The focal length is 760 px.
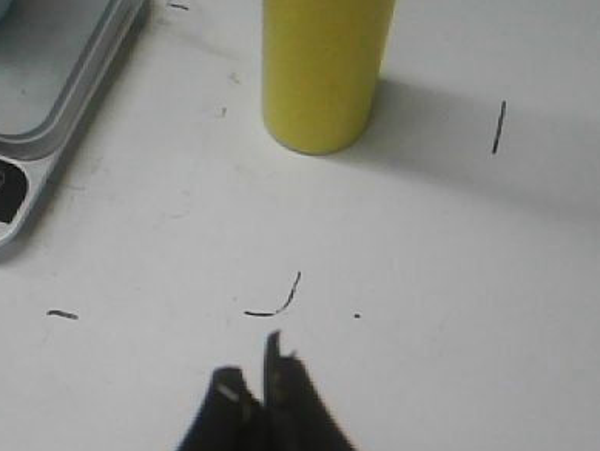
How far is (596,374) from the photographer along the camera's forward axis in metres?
0.378

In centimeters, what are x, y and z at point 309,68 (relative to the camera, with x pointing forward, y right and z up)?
(36.1, 0.4, 7.4)

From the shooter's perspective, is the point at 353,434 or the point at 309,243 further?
the point at 309,243

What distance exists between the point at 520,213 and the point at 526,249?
2.1 cm

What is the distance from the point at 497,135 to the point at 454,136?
0.98 inches

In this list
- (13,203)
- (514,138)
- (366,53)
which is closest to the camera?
(366,53)

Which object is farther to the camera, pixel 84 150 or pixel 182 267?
pixel 84 150

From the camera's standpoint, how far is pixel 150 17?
1.538 ft

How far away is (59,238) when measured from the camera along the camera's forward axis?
1.290ft

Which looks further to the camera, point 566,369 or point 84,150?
point 84,150

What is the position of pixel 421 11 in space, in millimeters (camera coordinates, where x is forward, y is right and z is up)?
(486, 76, 135)

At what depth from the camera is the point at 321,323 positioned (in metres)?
0.382

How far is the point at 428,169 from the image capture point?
0.430 meters

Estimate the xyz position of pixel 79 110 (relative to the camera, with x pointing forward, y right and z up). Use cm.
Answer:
(40.7, -12.0, 6.3)

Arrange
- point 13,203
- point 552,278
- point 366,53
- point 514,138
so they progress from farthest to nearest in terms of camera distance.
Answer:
point 514,138
point 552,278
point 13,203
point 366,53

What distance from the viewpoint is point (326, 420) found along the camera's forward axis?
0.309 ft

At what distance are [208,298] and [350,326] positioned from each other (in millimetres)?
73

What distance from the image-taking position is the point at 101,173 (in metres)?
0.413

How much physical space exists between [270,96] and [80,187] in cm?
11.5

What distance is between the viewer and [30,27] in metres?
0.412

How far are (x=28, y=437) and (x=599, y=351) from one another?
275 mm

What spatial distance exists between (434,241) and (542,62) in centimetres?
14.5

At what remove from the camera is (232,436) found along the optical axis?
0.293 feet
